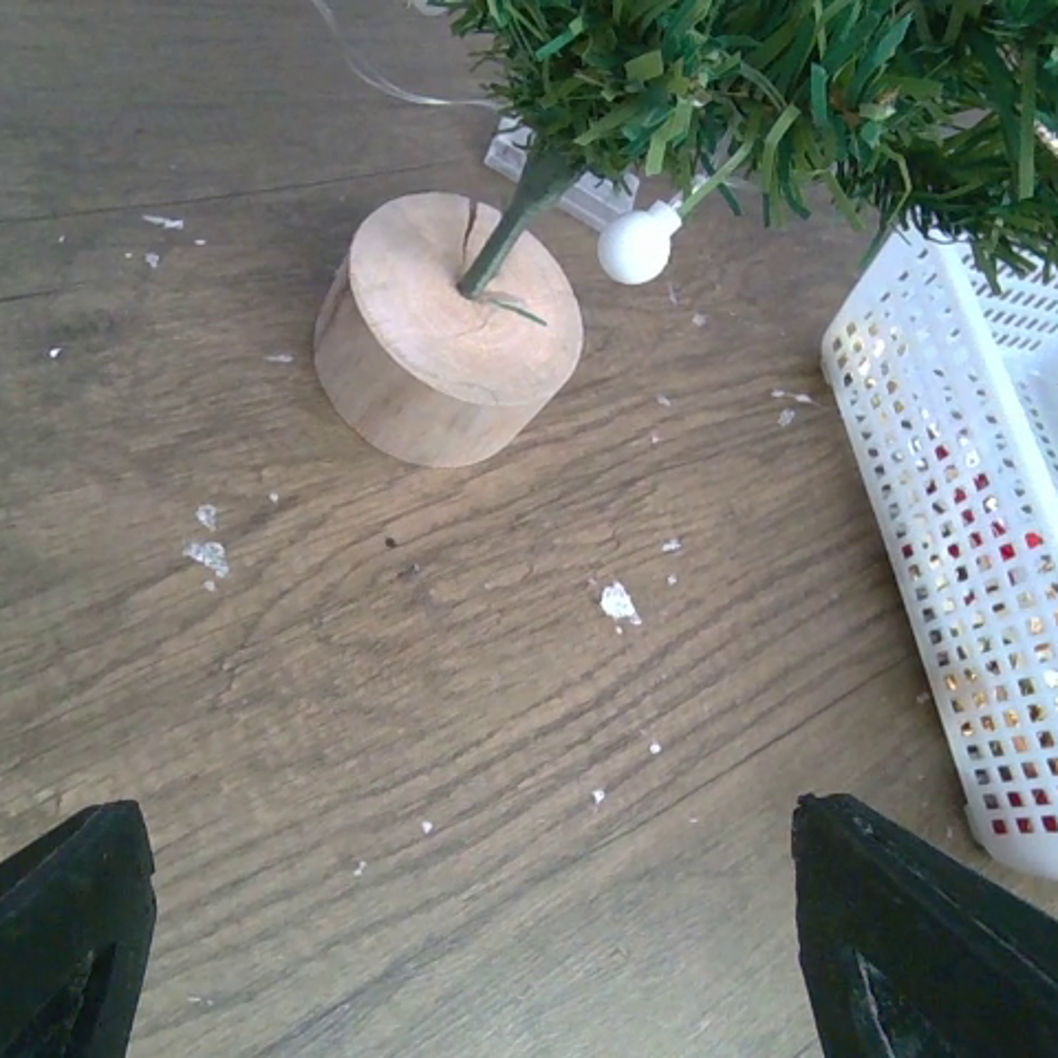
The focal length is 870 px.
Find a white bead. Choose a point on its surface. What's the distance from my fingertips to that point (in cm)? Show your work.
Where the fingertips would meet: pixel (470, 851), depth: about 9.5 cm
White bead: pixel (635, 243), depth: about 18.3 cm
Ahead = object depth - fingertip depth = 18.3 - 9.5 = 8.8 cm
Right of the fingertips: about 3.6 cm
Down from the fingertips: about -9.7 cm
Total distance = sqrt(ahead^2 + right^2 + down^2) = sqrt(8.8^2 + 3.6^2 + (-9.7)^2) = 13.6 cm
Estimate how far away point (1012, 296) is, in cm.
43.9
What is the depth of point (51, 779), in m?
0.25
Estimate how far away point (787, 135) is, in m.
0.20
